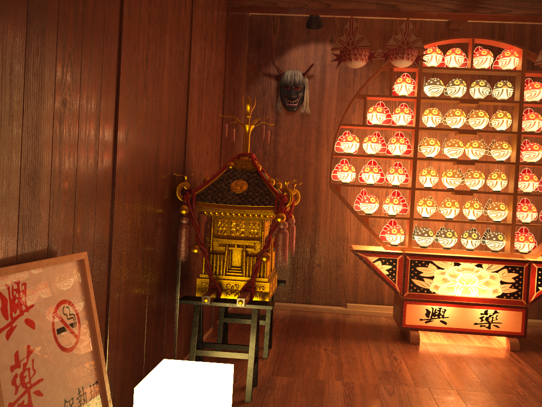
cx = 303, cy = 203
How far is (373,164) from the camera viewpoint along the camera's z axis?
3.55 m

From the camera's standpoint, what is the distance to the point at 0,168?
111 centimetres

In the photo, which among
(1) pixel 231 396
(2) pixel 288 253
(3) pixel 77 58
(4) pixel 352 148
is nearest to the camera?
(3) pixel 77 58

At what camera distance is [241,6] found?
129 inches

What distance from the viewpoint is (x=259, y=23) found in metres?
4.08

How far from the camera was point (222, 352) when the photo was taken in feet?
7.40

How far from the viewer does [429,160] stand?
343 centimetres

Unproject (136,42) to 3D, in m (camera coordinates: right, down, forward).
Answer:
(-0.65, -0.63, 1.82)

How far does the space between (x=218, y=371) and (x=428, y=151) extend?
7.52 ft

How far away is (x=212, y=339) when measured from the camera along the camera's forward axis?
310cm

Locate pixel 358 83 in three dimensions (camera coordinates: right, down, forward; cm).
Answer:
(47, -103, 404)

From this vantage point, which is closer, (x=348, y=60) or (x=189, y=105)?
(x=189, y=105)

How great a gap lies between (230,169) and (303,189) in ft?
5.34

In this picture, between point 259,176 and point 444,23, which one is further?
point 444,23

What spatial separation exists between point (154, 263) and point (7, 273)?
106cm

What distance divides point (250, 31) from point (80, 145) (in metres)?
2.95

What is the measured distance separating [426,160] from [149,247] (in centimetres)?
216

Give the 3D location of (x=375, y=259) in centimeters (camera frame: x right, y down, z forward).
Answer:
(50, 40, 331)

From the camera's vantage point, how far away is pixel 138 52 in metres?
1.84

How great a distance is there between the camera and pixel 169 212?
2307mm

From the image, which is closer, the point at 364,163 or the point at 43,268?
the point at 43,268

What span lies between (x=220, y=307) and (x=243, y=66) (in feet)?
6.79

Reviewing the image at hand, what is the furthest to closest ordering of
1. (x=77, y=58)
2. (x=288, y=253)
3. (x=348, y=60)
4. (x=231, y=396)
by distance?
(x=348, y=60)
(x=288, y=253)
(x=231, y=396)
(x=77, y=58)
